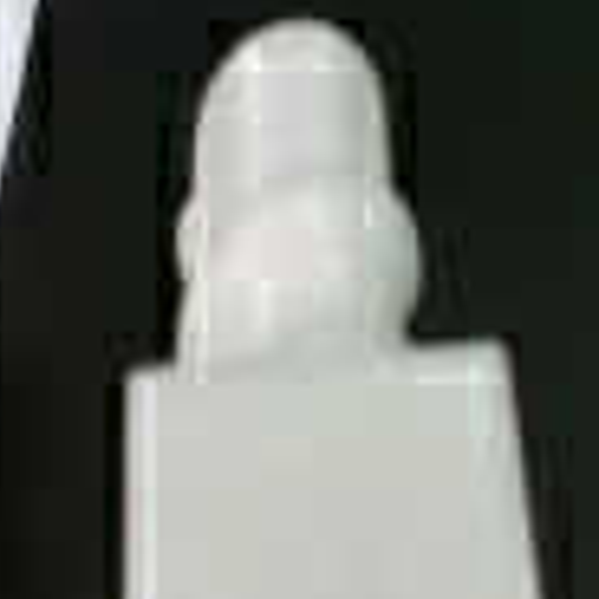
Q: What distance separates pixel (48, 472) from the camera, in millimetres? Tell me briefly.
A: The z-distance from the camera to pixel (48, 472) is 203mm.
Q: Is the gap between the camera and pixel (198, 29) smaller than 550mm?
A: Yes
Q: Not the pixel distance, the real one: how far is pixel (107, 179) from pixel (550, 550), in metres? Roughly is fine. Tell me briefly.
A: The 3D distance between pixel (107, 179) and pixel (550, 550) comes to 0.10m.
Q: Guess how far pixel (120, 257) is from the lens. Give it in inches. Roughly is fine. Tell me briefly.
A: Pixel (120, 257) has a depth from the camera of 9in.
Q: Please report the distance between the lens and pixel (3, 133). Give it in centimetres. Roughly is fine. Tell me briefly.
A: The distance from the camera to pixel (3, 133) is 22cm.
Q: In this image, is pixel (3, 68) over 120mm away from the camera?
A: Yes
